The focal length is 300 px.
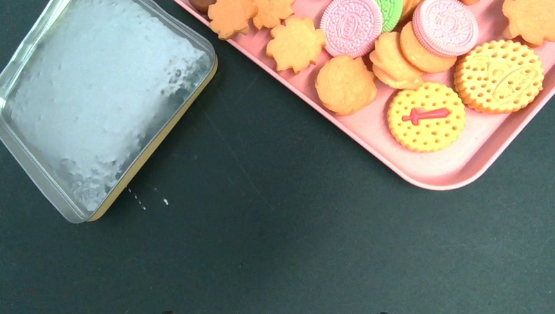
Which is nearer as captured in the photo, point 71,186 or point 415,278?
point 415,278

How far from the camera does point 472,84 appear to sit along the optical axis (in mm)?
190

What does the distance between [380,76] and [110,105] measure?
0.224 meters

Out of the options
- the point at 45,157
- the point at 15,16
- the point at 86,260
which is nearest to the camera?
the point at 86,260

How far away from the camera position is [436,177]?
0.640 feet

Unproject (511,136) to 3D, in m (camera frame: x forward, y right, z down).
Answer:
(0.180, 0.141, -0.012)

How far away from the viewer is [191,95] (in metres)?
0.241

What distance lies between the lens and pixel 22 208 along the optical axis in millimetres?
276

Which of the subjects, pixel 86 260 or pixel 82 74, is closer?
pixel 86 260

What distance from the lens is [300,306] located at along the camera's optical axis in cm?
20.6

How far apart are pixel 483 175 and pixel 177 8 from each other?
0.899 ft

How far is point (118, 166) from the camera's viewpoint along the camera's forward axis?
0.252 m

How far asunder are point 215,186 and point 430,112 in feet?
0.530

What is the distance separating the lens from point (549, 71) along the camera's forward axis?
19.0 centimetres

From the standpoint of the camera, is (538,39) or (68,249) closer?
(538,39)

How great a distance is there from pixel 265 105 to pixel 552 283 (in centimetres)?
21.5

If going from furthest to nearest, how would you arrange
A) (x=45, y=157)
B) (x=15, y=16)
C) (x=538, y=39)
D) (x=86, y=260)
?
(x=15, y=16), (x=45, y=157), (x=86, y=260), (x=538, y=39)

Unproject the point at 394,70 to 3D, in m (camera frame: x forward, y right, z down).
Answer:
(0.192, 0.074, -0.055)

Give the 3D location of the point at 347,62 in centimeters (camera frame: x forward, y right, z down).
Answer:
(20.6, 4.8, -6.4)

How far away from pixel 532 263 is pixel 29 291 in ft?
1.266

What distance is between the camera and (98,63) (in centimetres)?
27.4

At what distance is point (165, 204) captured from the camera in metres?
0.243

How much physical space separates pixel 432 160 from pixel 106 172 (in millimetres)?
253
